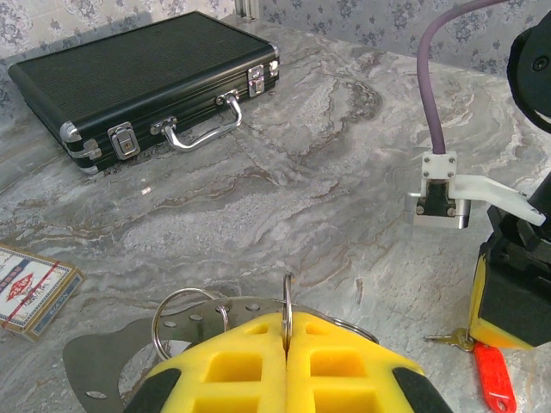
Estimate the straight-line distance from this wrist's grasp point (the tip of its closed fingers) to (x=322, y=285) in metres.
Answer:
0.200

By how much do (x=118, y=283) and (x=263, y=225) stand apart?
0.139m

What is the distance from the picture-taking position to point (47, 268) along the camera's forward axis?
27.9cm

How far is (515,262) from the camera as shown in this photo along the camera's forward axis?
207mm

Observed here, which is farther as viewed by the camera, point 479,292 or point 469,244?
point 469,244

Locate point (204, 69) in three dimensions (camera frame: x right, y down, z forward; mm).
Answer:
(-93, -171, 417)

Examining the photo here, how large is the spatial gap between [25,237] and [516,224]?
1.339ft

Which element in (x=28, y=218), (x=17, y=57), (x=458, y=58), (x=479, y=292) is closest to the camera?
(x=479, y=292)

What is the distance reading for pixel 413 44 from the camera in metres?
0.650

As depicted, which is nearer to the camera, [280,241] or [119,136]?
[280,241]

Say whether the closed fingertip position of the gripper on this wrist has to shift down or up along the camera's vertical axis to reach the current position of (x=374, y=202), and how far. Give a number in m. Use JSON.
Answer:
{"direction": "up", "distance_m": 0.040}

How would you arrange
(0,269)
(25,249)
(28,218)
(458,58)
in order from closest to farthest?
(0,269) → (25,249) → (28,218) → (458,58)

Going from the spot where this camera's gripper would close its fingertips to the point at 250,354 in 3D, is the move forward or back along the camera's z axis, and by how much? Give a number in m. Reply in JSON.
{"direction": "back", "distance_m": 0.022}

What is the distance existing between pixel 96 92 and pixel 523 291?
0.435 m

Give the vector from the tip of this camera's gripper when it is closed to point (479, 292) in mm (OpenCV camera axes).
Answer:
(132, 22, 130)

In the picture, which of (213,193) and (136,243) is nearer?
(136,243)

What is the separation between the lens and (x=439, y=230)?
326 millimetres

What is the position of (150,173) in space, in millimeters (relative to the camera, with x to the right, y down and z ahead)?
(-148, -38, 384)

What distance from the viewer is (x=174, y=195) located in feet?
1.182

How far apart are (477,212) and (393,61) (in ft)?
1.124

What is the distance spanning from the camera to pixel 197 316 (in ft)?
0.886

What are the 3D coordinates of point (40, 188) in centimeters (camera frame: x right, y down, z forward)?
(-26.3, -2.0, 36.9)

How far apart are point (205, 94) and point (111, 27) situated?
0.277m

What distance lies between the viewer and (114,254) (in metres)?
0.310

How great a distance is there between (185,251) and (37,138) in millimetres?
287

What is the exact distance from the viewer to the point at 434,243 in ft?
1.036

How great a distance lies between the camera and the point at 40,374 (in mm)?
240
